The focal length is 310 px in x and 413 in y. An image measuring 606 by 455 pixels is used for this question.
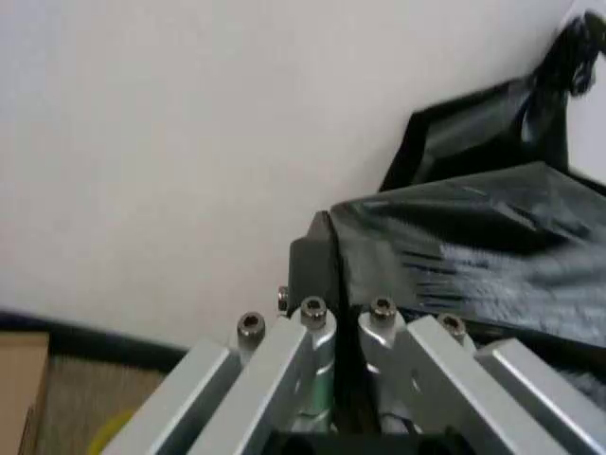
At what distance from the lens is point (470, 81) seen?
39.3cm

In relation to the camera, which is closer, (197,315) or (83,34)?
(83,34)

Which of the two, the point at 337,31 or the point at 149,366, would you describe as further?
the point at 149,366

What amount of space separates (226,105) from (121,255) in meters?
0.208

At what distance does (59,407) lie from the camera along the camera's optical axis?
16.10 inches

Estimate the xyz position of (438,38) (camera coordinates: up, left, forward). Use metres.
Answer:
(0.169, -0.160, 0.361)

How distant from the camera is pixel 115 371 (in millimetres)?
471

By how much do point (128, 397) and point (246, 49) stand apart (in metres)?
0.410

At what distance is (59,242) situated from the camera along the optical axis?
38.0 centimetres

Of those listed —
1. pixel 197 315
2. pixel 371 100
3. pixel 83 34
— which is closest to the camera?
pixel 83 34

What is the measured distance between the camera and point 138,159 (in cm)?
35.5

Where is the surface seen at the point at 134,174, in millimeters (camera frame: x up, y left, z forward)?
(49, 198, 361)

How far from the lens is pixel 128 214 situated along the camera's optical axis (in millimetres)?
381

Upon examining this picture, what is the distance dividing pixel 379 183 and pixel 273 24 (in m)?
0.209

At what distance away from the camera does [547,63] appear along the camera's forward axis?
15.18 inches

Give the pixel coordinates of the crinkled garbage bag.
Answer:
(472, 250)

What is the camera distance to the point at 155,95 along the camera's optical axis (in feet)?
1.079

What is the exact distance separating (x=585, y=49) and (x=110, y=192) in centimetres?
57.1
